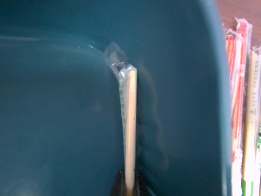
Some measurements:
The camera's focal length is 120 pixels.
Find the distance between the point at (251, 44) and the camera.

The distance between the lens and the point at (251, 44) is 14.6 centimetres.

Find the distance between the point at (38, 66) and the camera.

The distance between the lens and the point at (38, 66) is 7.4 centimetres.

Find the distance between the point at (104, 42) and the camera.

The distance between the lens and the point at (104, 42) is 7.7 centimetres.

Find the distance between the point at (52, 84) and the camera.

The distance between the lens and the point at (52, 84) is 7.6 centimetres.

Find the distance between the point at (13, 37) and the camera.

The distance between the lens and the point at (13, 37) is 7.1 centimetres.

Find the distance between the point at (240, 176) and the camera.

The distance between the lens and the point at (240, 176) is 15.3 centimetres.

